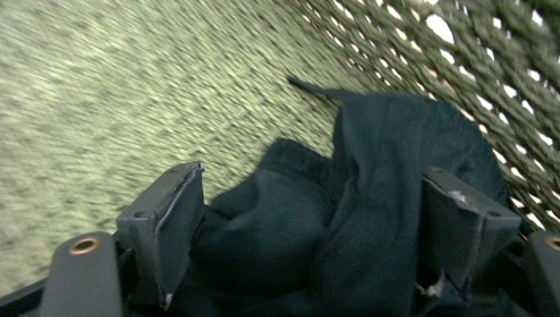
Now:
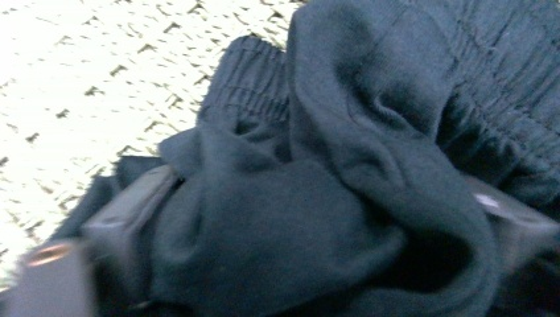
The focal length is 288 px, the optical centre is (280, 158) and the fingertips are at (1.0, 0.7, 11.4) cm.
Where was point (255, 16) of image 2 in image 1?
[284, 121]
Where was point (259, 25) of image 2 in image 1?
[286, 127]
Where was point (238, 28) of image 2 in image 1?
[273, 128]
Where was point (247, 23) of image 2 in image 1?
[279, 125]
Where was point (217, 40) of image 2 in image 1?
[259, 136]
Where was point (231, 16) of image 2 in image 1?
[269, 121]
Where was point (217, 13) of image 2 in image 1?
[260, 119]
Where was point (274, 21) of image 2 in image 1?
[298, 123]
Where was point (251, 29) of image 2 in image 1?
[281, 130]
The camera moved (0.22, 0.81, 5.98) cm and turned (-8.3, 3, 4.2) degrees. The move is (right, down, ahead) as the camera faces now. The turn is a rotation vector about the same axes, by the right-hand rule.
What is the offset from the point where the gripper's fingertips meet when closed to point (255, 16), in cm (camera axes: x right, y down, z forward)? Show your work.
Same point in image 1: (284, 121)
Lens distortion: small
Without the rotation = (284, 121) rotated by (8.3, -3, -4.2) degrees = (264, 78)
Shift in y = 78 - 16 = 62 px
Pixels from centre = 78 - 158 = -80 px
Depth = (focal length * move down - pixels from centre * move ahead) / shift = (288 * 0.81 - (-80) * 5.98) / 62 = (233.28 - (-478.4)) / 62 = 711.68 / 62 = 11.5 cm
Right of the camera = (x - centre x) * depth / focal length = (255 - 280) * 11.5 / 288 = -1.0 cm
Down from the camera = (y - centre y) * depth / focal length = (16 - 158) * 11.5 / 288 = -5.7 cm
From the fingertips = (right, down, depth) - fingertips = (-1.0, -5.7, 11.5) - (1.0, 0.7, 11.4) = (-2.0, -6.4, 0.1) cm
Would the fingertips close on that exact spot? no
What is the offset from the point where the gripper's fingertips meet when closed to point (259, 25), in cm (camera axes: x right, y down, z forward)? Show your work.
Same point in image 1: (286, 127)
Lens distortion: small
Without the rotation = (286, 127) rotated by (8.3, -3, -4.2) degrees = (267, 84)
Shift in y = 84 - 25 = 59 px
Pixels from centre = 84 - 158 = -74 px
Depth = (focal length * move down - pixels from centre * move ahead) / shift = (288 * 0.81 - (-74) * 5.98) / 59 = (233.28 - (-442.52)) / 59 = 675.8 / 59 = 11.5 cm
Right of the camera = (x - centre x) * depth / focal length = (259 - 280) * 11.5 / 288 = -0.8 cm
Down from the camera = (y - centre y) * depth / focal length = (25 - 158) * 11.5 / 288 = -5.3 cm
From the fingertips = (right, down, depth) - fingertips = (-0.8, -5.3, 11.5) - (1.0, 0.7, 11.4) = (-1.8, -6.0, 0.1) cm
Would the fingertips close on that exact spot? no
